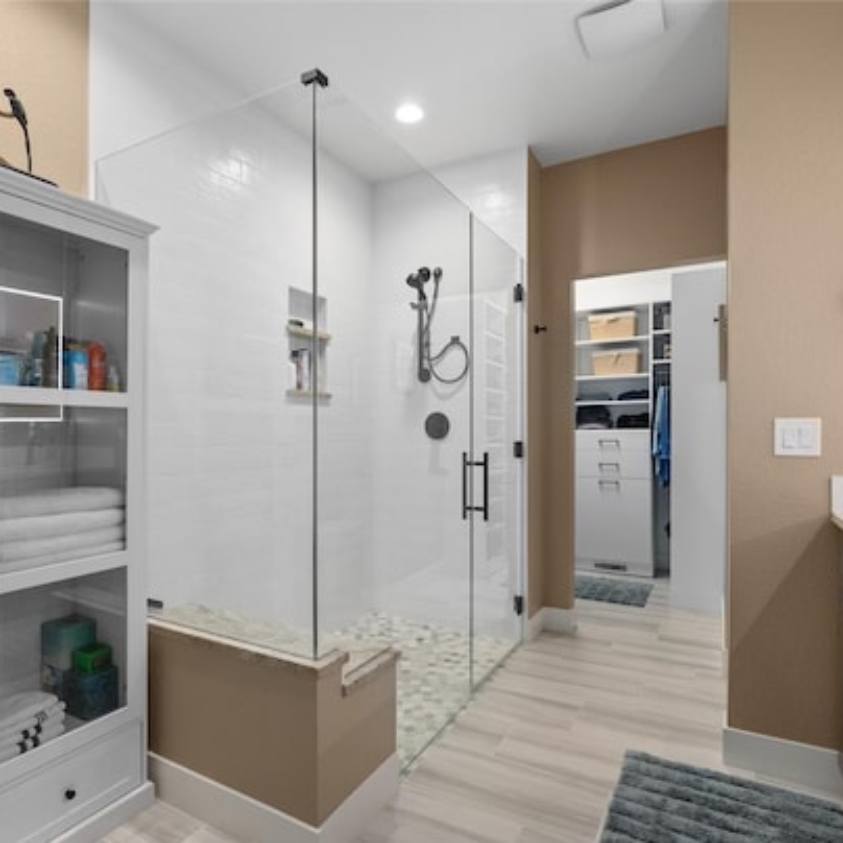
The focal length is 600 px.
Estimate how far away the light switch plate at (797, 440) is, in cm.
204.3
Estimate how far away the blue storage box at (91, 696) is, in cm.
179.7
